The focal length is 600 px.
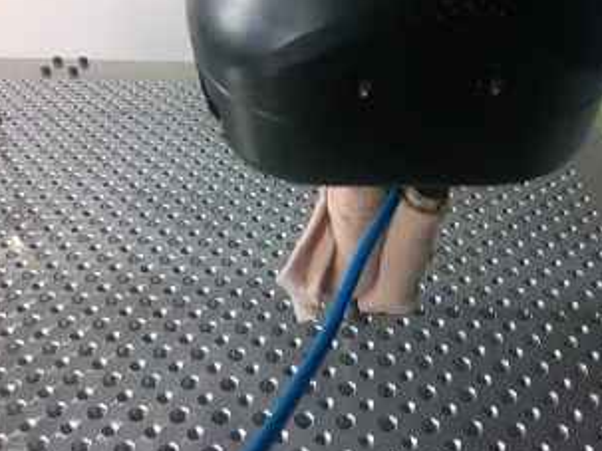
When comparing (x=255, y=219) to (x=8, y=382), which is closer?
(x=8, y=382)

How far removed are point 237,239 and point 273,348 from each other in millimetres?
106

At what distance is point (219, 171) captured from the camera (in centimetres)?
48.7

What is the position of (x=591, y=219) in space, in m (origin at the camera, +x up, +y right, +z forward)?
(0.004, 0.206, 0.417)

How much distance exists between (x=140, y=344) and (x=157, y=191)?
16.0 cm

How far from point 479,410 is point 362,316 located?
0.279 feet

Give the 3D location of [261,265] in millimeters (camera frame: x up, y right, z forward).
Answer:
(-26, -26, 393)

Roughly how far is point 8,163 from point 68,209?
0.100 metres

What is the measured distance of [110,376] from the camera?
12.48 inches

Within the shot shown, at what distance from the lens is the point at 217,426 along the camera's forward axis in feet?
0.940

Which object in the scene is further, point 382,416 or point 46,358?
point 46,358

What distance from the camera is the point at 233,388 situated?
310 millimetres

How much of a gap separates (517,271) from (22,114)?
46.8 centimetres

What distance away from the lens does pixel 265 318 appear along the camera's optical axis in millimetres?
350

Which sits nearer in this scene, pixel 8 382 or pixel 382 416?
pixel 382 416

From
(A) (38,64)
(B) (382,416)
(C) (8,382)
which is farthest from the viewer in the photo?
(A) (38,64)

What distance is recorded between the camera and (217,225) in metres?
0.425

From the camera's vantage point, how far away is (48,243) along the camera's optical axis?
0.413 metres

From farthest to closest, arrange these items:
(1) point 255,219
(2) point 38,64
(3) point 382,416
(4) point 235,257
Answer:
(2) point 38,64 > (1) point 255,219 > (4) point 235,257 > (3) point 382,416

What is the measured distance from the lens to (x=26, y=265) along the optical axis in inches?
15.56

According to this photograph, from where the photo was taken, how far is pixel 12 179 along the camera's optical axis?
48.5 centimetres

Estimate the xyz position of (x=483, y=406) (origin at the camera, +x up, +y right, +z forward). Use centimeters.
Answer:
(-8.9, 8.9, 28.9)

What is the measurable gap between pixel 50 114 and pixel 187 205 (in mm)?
222
